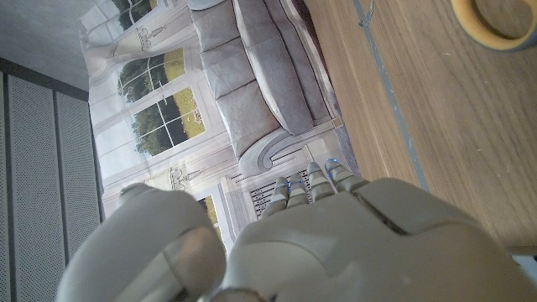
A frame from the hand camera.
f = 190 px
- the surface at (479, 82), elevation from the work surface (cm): 0.0
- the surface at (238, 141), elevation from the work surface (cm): 33.3
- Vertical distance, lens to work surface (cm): 14.8
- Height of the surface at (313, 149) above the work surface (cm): 10.4
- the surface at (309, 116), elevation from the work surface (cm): 8.9
